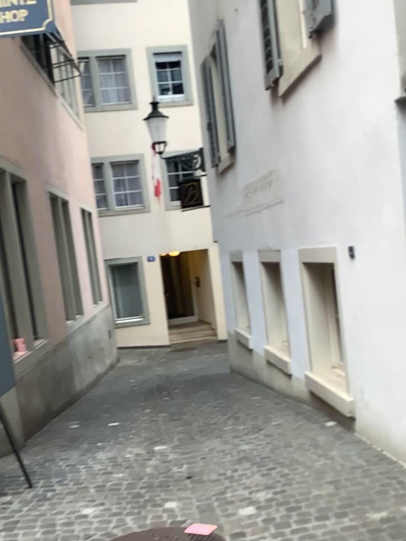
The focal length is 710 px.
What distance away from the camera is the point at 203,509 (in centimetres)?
411

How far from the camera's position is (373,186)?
4.32 metres

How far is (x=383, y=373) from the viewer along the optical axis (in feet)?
14.9

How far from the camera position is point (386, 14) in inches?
157

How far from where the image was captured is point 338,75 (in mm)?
4703

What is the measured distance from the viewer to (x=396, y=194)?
408 centimetres

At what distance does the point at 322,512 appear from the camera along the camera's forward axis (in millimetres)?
3791

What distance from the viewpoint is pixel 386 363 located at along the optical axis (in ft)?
14.7
